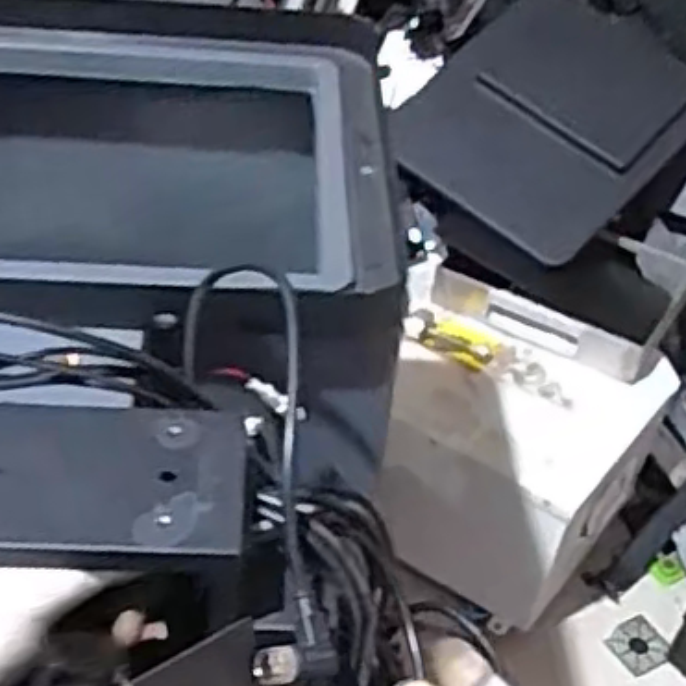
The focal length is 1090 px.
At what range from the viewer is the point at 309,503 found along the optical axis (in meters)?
0.454

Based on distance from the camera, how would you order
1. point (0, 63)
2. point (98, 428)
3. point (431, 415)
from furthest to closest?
point (431, 415) → point (0, 63) → point (98, 428)

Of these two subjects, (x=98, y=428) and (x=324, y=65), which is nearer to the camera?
(x=98, y=428)

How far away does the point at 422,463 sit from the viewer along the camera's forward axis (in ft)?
3.516

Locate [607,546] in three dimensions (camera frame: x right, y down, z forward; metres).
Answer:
(0.297, 0.229, 1.211)

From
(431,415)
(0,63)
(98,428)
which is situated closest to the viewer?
(98,428)

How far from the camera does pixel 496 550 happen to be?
1.039 m

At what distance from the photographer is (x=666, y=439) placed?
1.280 m

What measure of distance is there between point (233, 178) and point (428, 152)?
1.676 ft

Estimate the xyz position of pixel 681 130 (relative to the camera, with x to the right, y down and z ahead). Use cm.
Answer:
(39.5, -24.2, 133.3)

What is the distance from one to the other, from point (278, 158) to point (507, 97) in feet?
1.971

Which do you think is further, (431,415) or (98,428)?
(431,415)

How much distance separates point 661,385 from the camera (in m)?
1.161

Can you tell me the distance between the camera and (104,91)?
2.522ft

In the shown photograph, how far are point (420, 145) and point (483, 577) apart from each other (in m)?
0.514

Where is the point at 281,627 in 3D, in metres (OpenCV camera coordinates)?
(-0.025, 0.114, 0.427)

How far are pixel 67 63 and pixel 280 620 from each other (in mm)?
472

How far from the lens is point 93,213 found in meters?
0.839

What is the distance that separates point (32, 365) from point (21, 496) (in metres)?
0.090

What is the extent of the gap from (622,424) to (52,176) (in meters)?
0.597

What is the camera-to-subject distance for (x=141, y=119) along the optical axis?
787mm

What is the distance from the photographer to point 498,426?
1097mm
